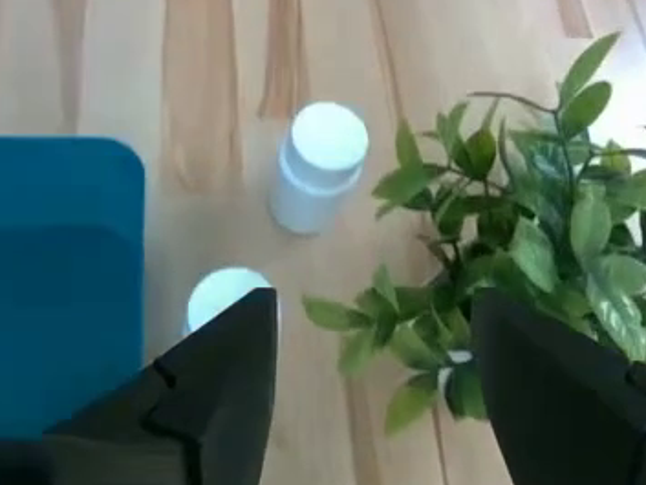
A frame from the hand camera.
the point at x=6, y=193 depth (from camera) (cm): 27.5
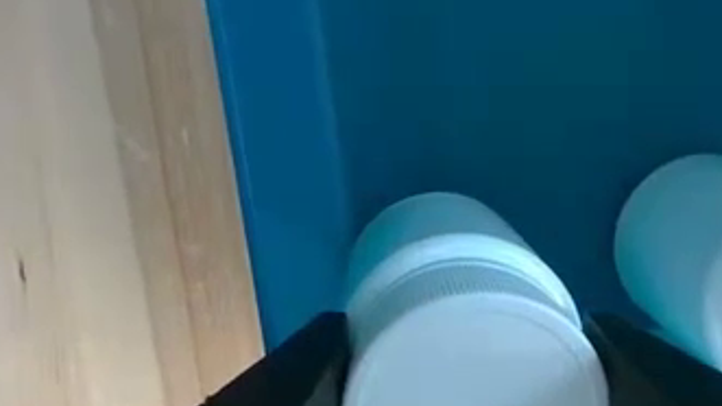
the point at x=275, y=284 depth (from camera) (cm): 16.3
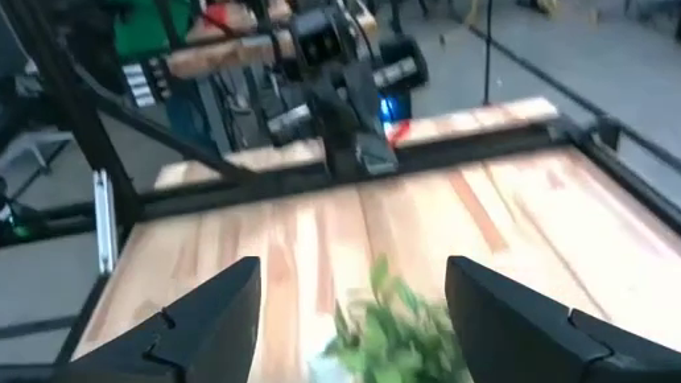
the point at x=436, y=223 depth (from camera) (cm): 59.4
